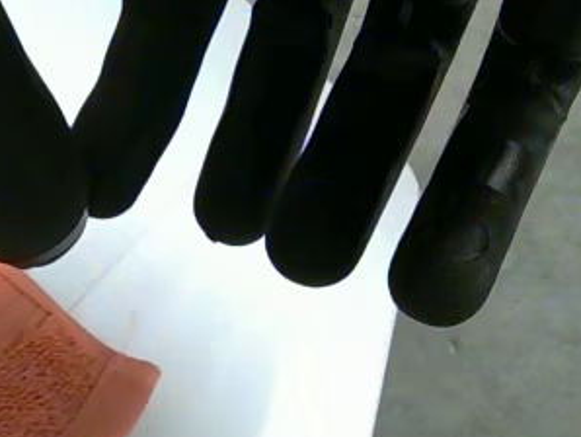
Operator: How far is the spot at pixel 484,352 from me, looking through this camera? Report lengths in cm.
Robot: ~70.6 centimeters
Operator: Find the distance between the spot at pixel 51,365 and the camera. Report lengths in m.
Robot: ~0.214 meters
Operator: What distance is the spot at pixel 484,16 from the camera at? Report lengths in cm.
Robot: ~60.0 centimeters
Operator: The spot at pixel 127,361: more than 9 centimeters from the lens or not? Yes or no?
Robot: yes
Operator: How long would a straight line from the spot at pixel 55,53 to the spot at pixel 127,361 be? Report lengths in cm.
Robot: ~17.1 centimeters
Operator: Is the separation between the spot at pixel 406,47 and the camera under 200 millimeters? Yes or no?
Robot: yes
